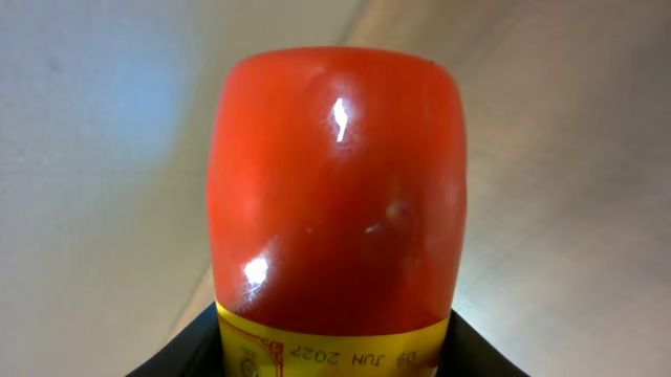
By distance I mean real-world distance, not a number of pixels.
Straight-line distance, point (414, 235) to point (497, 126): 21.7cm.
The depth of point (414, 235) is 6.5cm.
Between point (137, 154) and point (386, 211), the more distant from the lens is point (137, 154).
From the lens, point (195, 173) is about 31.5cm away.
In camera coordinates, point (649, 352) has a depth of 20.0cm.
